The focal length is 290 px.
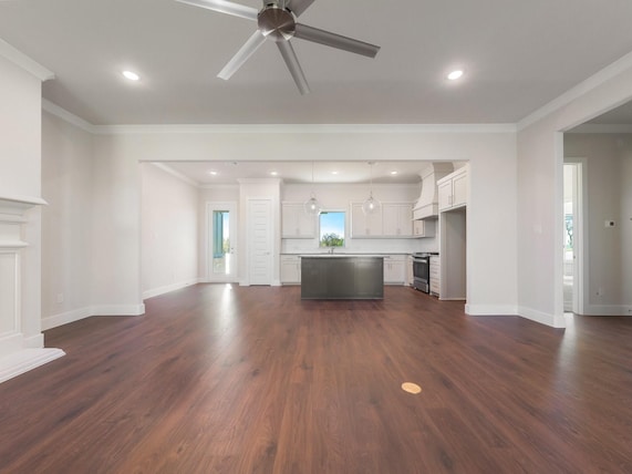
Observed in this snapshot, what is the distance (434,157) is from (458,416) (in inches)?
139

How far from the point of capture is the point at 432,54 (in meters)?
2.67

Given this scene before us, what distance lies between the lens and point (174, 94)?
3400 millimetres

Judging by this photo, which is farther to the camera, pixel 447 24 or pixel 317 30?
pixel 447 24

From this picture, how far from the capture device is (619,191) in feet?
13.8

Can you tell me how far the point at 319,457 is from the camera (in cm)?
135

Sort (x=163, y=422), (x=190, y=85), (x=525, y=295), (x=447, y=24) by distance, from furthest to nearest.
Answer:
(x=525, y=295) → (x=190, y=85) → (x=447, y=24) → (x=163, y=422)

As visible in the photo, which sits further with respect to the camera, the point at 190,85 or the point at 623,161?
the point at 623,161

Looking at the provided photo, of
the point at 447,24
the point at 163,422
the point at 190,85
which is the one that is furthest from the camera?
the point at 190,85

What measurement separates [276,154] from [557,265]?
398 centimetres

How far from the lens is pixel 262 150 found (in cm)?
425

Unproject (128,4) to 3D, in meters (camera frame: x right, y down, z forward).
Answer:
(-1.37, -1.69, 2.12)

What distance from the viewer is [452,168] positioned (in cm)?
613

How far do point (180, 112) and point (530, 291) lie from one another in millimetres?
5341

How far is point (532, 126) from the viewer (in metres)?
3.94

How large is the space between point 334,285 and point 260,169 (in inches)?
128

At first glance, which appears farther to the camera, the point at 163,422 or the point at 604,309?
the point at 604,309

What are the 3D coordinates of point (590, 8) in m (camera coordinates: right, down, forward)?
(2.04, -1.69, 2.12)

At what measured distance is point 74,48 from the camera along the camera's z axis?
2.59 m

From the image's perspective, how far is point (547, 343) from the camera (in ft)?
9.70

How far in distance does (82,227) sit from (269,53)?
362 cm

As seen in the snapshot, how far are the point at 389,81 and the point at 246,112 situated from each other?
6.08 feet

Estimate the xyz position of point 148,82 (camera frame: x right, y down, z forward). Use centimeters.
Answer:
(-181, -167, 314)
